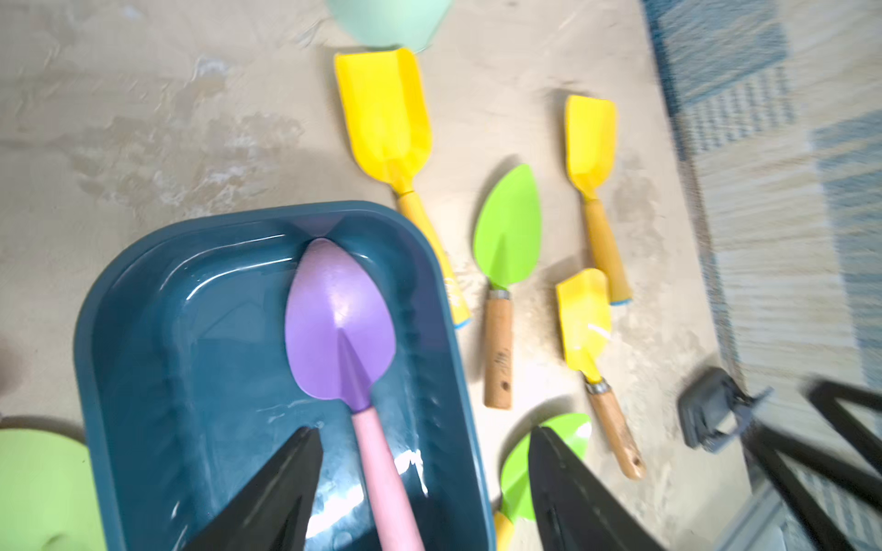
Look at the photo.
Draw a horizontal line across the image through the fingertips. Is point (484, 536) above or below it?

Below

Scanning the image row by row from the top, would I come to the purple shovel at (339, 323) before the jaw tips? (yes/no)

Yes

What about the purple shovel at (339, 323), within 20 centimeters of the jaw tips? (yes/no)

Yes

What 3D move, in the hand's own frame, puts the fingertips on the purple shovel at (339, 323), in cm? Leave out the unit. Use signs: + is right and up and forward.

[-5.8, -3.6, +10.6]

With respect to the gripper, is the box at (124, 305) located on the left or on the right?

left

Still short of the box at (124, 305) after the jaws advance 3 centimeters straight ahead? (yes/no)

Yes

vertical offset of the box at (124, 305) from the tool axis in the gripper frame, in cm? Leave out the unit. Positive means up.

+1.4

